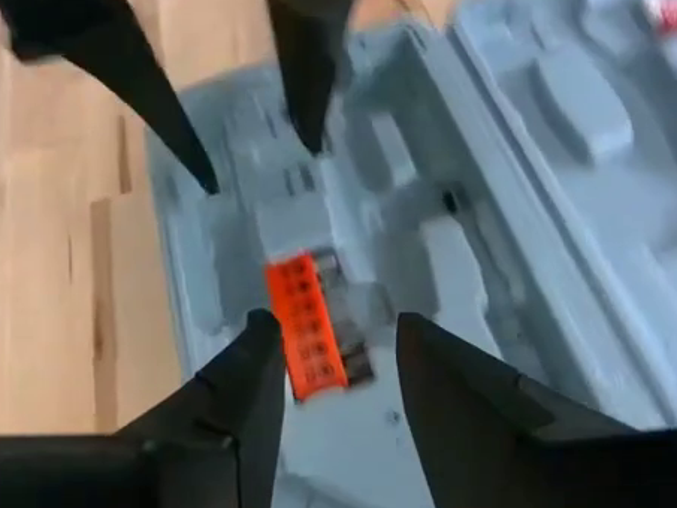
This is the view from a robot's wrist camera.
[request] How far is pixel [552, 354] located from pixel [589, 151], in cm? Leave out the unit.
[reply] 7.2
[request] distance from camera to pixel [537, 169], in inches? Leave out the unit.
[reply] 7.0
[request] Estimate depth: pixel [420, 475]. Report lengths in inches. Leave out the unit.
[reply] 5.8
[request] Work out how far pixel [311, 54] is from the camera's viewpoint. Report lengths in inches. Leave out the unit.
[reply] 5.9
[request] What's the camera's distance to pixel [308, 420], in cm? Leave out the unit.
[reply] 15.1
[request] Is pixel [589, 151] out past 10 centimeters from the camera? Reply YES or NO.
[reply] YES
